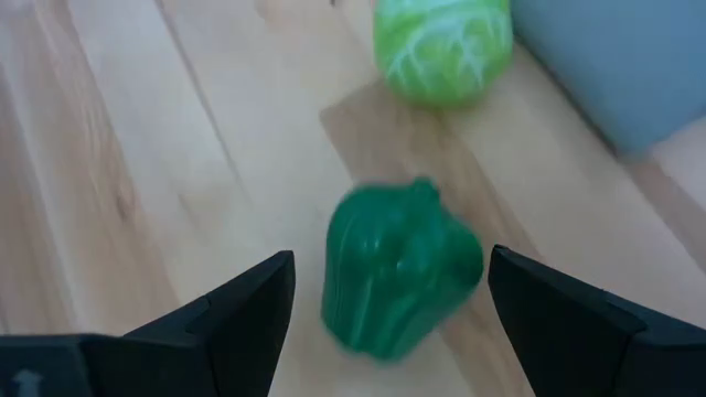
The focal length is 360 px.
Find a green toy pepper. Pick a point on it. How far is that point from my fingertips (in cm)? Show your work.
Where the fingertips would meet: at (389, 264), depth ≈ 11.0 cm
Green toy pepper: at (403, 249), depth ≈ 10.0 cm
Ahead = object depth − fingertip depth = 10.0 − 11.0 = -1.0 cm
Right of the fingertips ≈ 0.3 cm
Down from the fingertips ≈ -0.6 cm
Distance = √(ahead² + right² + down²) = √((-1.0)² + 0.3² + (-0.6)²) = 1.2 cm
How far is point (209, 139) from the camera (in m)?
0.163
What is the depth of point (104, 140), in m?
0.171
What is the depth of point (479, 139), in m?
0.145
